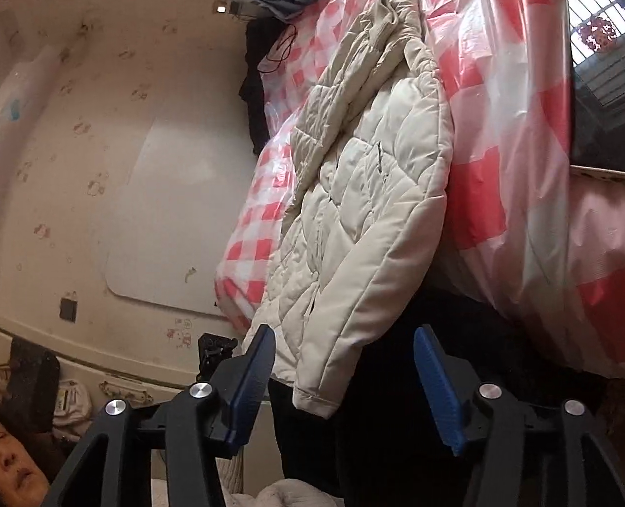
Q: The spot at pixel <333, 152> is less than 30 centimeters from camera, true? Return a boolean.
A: False
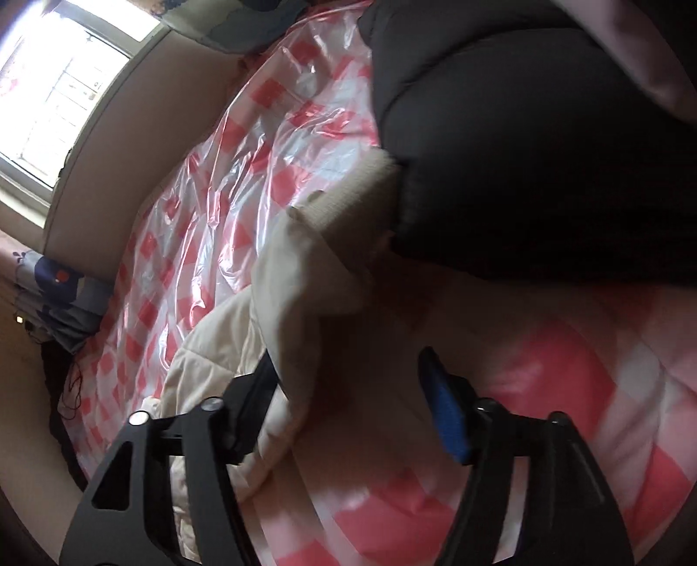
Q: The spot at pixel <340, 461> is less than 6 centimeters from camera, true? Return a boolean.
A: False
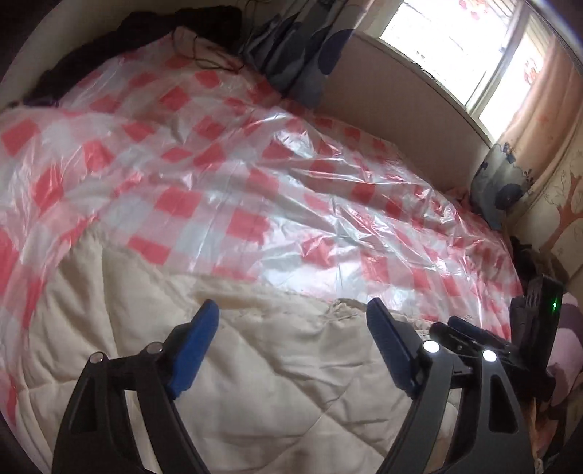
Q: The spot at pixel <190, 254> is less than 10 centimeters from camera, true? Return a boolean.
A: False
